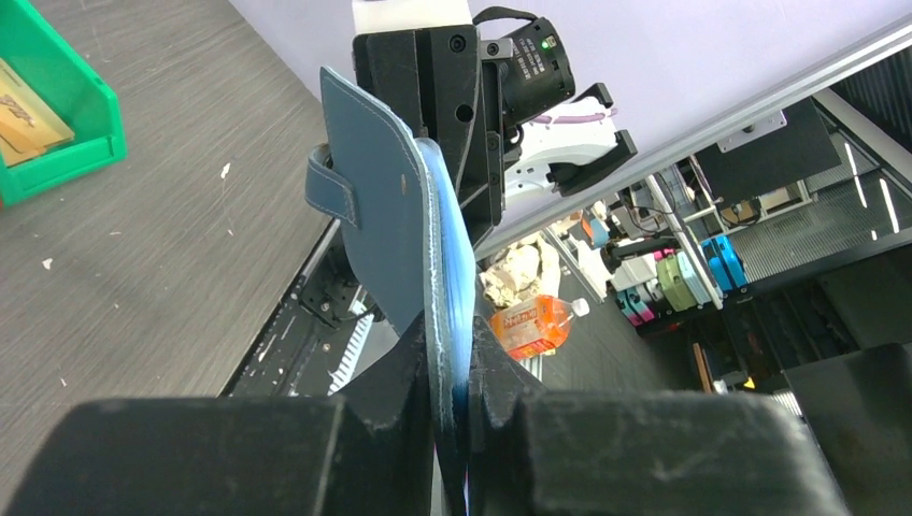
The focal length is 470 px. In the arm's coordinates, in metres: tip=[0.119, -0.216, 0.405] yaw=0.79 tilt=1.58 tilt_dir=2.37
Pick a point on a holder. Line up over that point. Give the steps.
Holder: pixel (392, 216)
Spot straight below the gripper: (52, 511)
Gap right in the image: about -0.027 m (measured in the arm's xy plane; from this camera angle, the point appears right of the landing spot)
Gap up in the image: about 0.027 m
Image right, in the arm's axes = (cos(yaw), sin(yaw)) = (cos(0.79), sin(0.79)) = (0.704, 0.710)
Image up, in the arm's axes = (-sin(yaw), cos(yaw)) = (-0.710, 0.704)
Move = gap right * image right + gap up * image up = -0.027 * (0.704, 0.710) + 0.027 * (-0.710, 0.704) = (-0.038, 0.000) m
New position = tip + move = (0.119, -0.216) + (-0.038, 0.000) = (0.081, -0.216) m
Length of the move = sqrt((-0.038)^2 + 0.000^2) = 0.038 m
Lined up before moving (within 0.02 m)? 0.038 >= 0.02, so no
